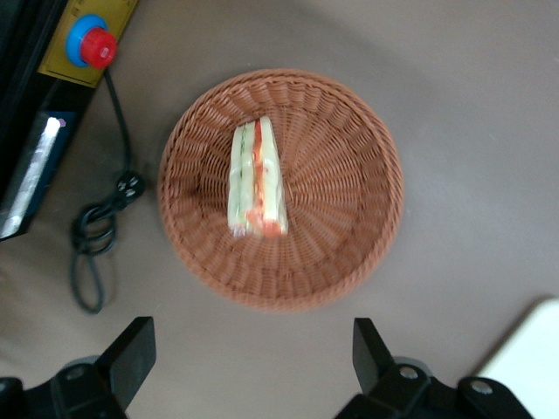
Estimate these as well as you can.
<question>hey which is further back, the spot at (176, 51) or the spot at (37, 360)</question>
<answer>the spot at (37, 360)</answer>
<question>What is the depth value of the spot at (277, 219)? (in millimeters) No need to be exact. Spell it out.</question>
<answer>three hundred forty-one millimetres</answer>
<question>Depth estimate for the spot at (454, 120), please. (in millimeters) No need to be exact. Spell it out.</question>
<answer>four hundred twenty-nine millimetres</answer>
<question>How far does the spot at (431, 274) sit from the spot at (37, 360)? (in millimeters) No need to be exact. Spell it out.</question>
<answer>six hundred twelve millimetres</answer>
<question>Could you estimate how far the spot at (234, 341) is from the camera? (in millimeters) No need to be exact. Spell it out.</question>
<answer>five hundred six millimetres</answer>
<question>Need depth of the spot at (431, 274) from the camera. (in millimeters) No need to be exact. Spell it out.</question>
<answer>four hundred seventy-two millimetres</answer>
